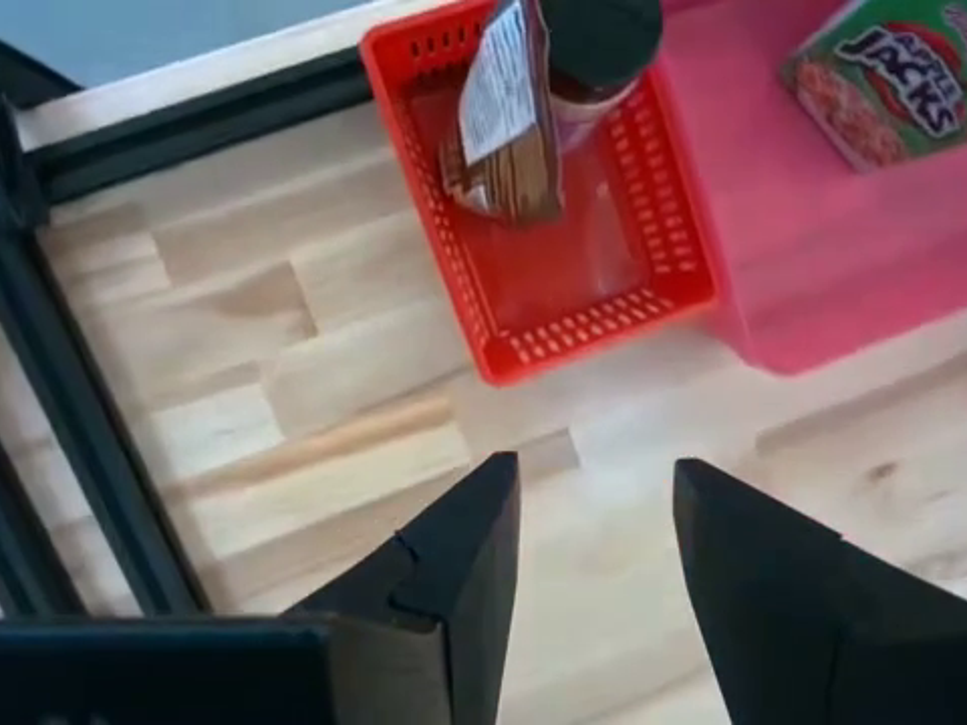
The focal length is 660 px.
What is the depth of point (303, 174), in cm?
31.1
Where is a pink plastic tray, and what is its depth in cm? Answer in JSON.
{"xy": [859, 252], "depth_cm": 35.5}
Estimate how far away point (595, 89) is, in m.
0.219
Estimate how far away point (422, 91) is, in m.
0.308
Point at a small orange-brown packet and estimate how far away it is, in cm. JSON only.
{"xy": [500, 158], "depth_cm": 24.7}
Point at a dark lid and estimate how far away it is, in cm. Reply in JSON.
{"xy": [603, 31], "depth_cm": 21.2}
